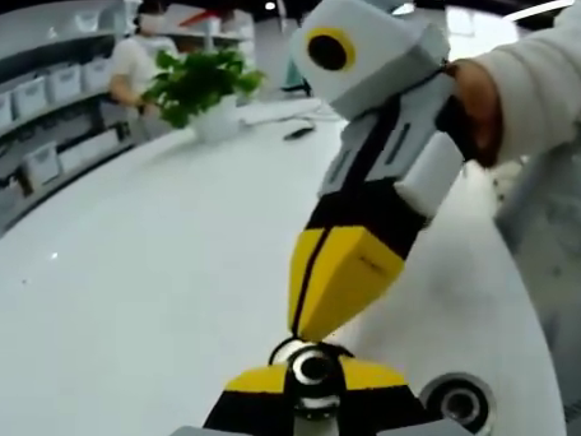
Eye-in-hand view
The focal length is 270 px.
Quick one: the potted plant at (200, 79) nearer the lens than the small metal wheel at (312, 367)? Answer: No
how far between the potted plant at (200, 79) and the small metal wheel at (312, 367)
A rough figure will do. Answer: Somewhere around 73 cm.
Give me the depth of the point at (284, 175). A rough figure will do. Answer: Roughly 41 cm.
